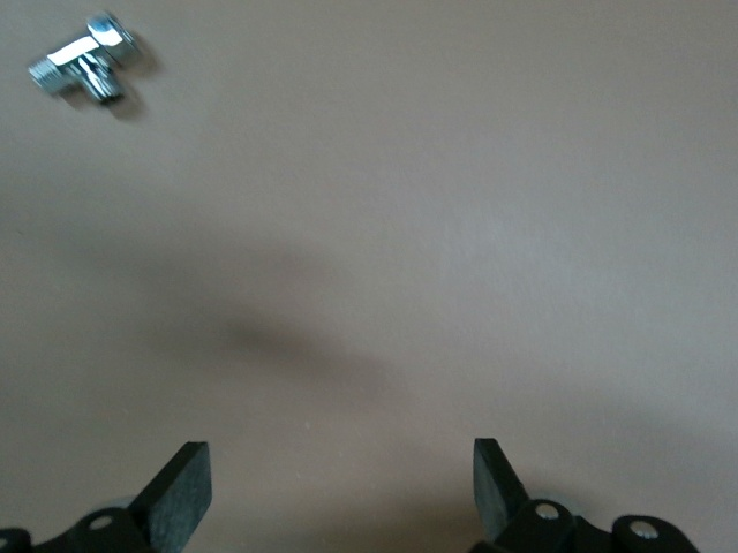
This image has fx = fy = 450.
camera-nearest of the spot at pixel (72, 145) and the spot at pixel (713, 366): spot at pixel (72, 145)
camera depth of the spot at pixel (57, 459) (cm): 29.2
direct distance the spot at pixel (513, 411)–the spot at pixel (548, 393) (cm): 2.7
